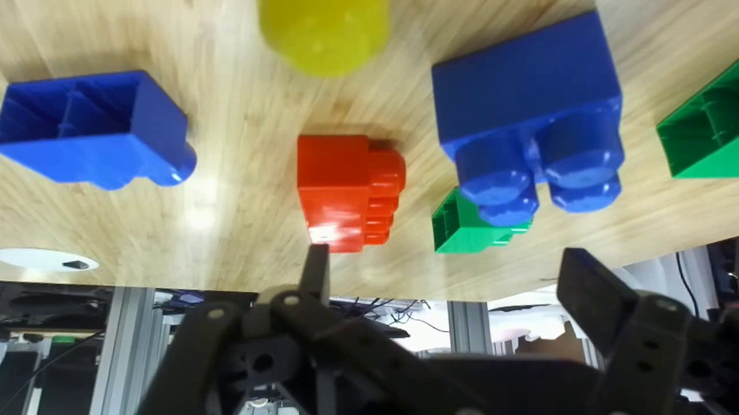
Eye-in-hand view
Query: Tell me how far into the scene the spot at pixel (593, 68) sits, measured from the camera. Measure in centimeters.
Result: approx. 14.3 cm
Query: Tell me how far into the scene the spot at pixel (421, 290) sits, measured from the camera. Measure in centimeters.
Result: approx. 65.5 cm
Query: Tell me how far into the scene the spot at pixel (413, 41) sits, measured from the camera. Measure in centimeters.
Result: approx. 16.2 cm
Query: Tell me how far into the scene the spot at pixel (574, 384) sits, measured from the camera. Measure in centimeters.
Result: approx. 8.8 cm
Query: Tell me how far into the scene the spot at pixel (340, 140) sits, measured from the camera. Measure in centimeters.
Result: approx. 22.5 cm
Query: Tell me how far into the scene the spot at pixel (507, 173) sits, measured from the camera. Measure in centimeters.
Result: approx. 15.0 cm
